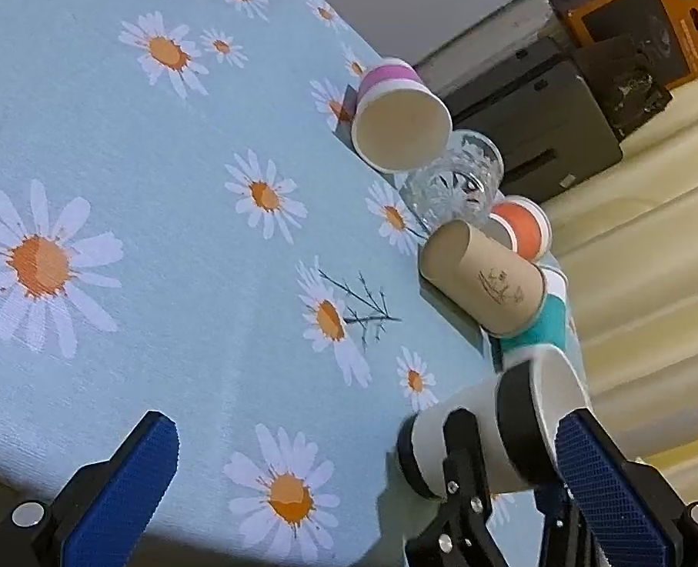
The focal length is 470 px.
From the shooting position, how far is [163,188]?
7.88 inches

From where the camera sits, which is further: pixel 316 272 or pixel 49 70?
pixel 316 272

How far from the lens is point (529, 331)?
0.372 m

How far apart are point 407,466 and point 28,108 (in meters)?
0.253

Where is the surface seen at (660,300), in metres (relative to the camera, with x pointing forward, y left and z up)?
(1.019, -0.787, -0.043)

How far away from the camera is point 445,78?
1478 millimetres

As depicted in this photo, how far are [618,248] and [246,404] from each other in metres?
1.262

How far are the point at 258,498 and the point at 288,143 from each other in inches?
8.28

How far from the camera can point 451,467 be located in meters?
0.198

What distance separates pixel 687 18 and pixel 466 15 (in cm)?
75.6

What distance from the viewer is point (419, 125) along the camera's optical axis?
339 mm

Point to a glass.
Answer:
(457, 178)

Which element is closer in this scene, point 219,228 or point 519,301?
point 219,228

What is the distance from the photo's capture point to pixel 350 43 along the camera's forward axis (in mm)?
451

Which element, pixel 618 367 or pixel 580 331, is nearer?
pixel 618 367

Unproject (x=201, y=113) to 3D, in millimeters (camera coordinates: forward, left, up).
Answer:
(238, 81, 92)

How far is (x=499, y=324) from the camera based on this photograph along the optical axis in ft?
1.174

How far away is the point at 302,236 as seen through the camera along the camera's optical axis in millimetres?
263
